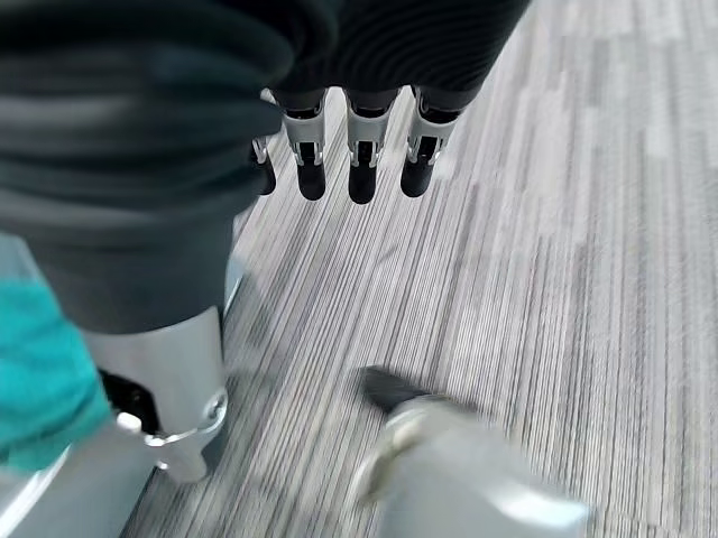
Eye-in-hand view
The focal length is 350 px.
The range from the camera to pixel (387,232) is 67.6 cm.
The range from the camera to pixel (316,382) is 57.0 cm.
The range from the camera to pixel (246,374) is 59.3 cm.
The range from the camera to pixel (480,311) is 59.2 cm.
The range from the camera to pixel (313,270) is 65.9 cm.
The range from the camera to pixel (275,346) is 60.6 cm.
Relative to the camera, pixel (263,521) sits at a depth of 49.8 cm.
